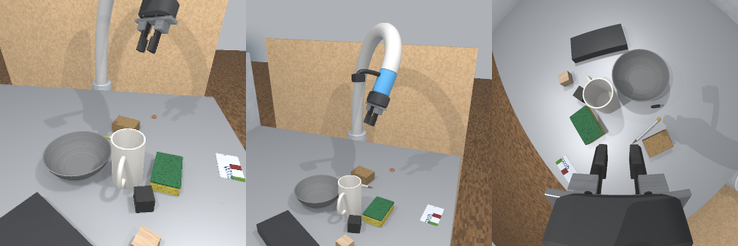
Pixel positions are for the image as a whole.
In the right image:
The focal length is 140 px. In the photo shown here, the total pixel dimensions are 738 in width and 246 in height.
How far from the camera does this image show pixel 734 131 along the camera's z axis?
13.09 inches

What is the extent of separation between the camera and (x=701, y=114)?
13.98 inches

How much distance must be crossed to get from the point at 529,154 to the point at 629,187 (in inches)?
47.09

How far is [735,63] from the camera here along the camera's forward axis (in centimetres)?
33.3

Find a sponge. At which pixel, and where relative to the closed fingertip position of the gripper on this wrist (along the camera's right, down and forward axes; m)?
(587, 125), offset (-0.082, -0.023, 0.240)

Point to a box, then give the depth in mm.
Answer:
(657, 143), 340 mm

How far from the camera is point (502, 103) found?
4.086ft

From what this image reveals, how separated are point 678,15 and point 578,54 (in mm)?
422

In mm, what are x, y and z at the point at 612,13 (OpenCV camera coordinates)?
(-10, -432, 409)

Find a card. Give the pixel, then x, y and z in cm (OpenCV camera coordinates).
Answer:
[566, 167], at (-16.0, 14.8, 41.0)

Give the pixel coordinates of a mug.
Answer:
(600,95)

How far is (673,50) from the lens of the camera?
37.3cm

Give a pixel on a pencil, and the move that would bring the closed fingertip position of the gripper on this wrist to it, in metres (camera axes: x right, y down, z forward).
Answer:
[647,129], offset (0.088, -0.010, 0.237)

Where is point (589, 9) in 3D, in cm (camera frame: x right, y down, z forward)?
(-11.1, -48.3, 42.5)

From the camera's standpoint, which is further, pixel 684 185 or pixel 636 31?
pixel 636 31

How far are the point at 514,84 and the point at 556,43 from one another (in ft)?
0.837

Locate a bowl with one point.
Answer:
(640, 75)

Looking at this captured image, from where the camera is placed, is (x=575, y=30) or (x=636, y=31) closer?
(x=636, y=31)

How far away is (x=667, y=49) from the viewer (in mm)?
375

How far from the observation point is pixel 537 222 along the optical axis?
1.132 meters

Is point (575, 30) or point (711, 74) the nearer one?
point (711, 74)

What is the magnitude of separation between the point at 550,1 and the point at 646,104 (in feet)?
2.496

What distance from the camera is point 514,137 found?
119.2cm
